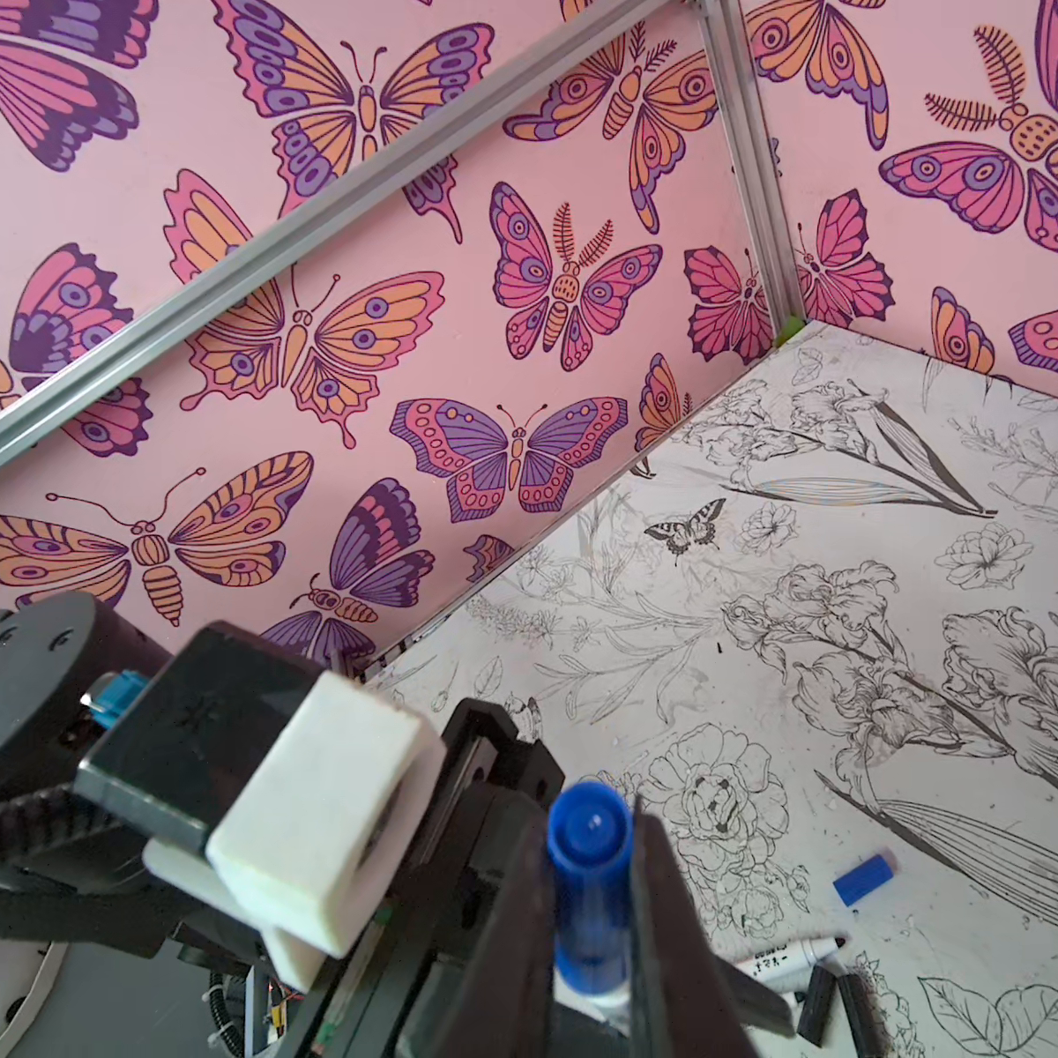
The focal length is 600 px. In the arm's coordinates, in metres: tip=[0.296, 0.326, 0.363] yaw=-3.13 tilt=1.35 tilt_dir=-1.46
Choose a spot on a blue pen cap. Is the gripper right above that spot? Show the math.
Blue pen cap: pixel (587, 843)
Going straight down, the gripper lands: below the picture
Error right in the picture ≈ 0.006 m
Error up in the picture ≈ -0.004 m
Picture right, in the arm's axes = (cos(yaw), sin(yaw)) = (cos(-3.13), sin(-3.13)) = (-1.000, -0.012)
Picture up, in the arm's axes = (-sin(yaw), cos(yaw)) = (0.012, -1.000)
Move = error right × picture right + error up × picture up = 0.006 × (-1.000, -0.012) + (-0.004) × (0.012, -1.000) = (-0.006, 0.004) m
New position = tip + move = (0.296, 0.326) + (-0.006, 0.004) = (0.290, 0.330) m
Distance to move = √((-0.006)² + 0.004²) = 0.007 m
Lined up (within 0.02 m)? 0.007 < 0.02, so yes
